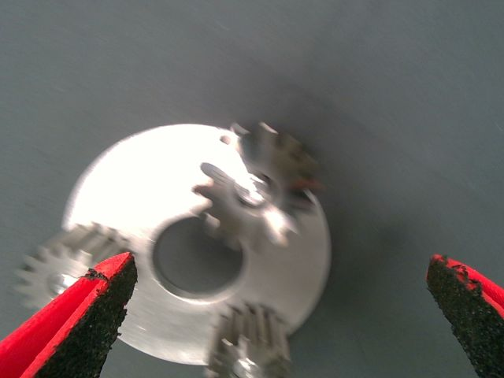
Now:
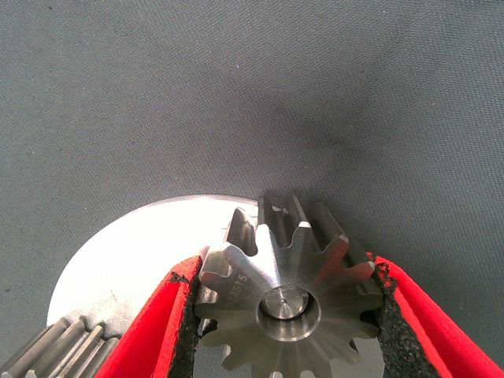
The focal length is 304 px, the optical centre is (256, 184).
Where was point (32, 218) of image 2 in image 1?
[55, 144]
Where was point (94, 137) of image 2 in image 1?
[110, 78]
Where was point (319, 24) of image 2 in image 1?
out of view
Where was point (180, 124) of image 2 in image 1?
[178, 70]
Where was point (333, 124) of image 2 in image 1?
[293, 74]
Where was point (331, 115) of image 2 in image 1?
[291, 68]
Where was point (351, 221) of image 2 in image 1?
[306, 150]
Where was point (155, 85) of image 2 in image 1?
[160, 38]
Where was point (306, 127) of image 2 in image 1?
[273, 76]
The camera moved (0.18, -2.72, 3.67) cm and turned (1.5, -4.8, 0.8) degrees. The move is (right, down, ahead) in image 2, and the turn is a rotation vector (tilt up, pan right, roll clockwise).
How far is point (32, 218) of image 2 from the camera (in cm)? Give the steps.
Match in image 1: (55, 144)
Lens distortion: small
Without the rotation = (55, 144) rotated by (-1.5, 4.8, -0.8) degrees = (90, 156)
Shift in y = 156 - 218 = -62 px
Pixels from centre = 156 - 184 = -28 px
Depth = (focal length * move down - pixels from centre * move ahead) / shift = (304 * (-2.72) - (-28) * 3.67) / (-62) = (-826.88 - (-102.76)) / (-62) = -724.12 / (-62) = 11.7 cm
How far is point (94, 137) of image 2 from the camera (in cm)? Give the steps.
Match in image 1: (110, 78)
Lens distortion: small
Without the rotation = (110, 78) rotated by (-1.5, 4.8, -0.8) degrees = (140, 92)
Shift in x = 140 - 94 = 46 px
Pixels from centre = 140 - 256 = -116 px
Depth = (focal length * move right - pixels from centre * move ahead) / shift = (304 * 0.18 - (-116) * 3.67) / 46 = (54.72 - (-425.72)) / 46 = 480.44 / 46 = 10.4 cm
